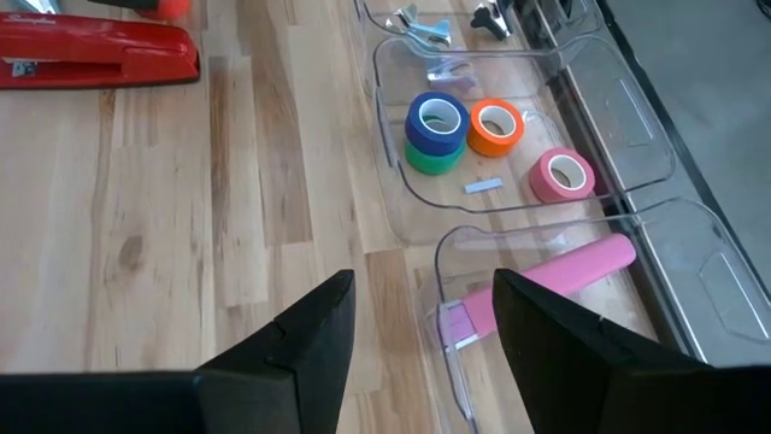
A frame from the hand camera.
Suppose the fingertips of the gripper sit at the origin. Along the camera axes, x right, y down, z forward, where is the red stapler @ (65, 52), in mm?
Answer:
(-308, -169, 246)
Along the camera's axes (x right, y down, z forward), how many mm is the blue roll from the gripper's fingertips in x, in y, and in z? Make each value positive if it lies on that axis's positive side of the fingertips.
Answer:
(38, -116, 293)
